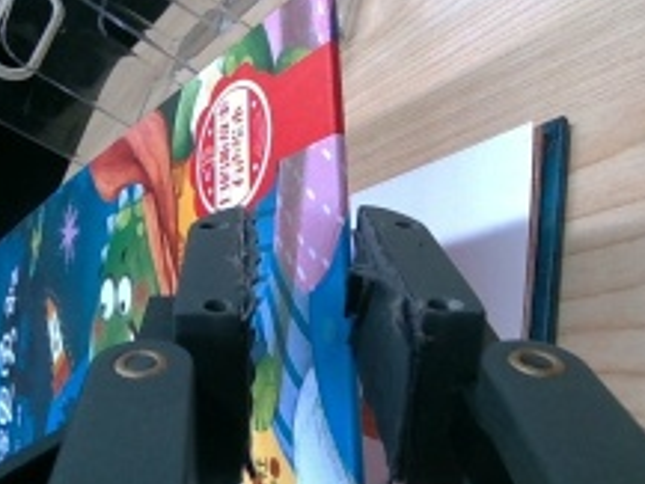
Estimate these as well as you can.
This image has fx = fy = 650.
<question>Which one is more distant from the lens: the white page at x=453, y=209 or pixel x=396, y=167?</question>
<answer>Pixel x=396, y=167</answer>
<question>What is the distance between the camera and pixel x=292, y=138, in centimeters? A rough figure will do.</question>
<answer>11 cm</answer>
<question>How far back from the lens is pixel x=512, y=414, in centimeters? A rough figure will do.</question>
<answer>6 cm</answer>
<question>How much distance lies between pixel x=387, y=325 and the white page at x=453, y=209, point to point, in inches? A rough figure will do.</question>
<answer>4 in</answer>
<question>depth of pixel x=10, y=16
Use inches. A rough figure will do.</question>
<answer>16 in</answer>
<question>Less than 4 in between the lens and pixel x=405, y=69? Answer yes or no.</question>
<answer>No</answer>
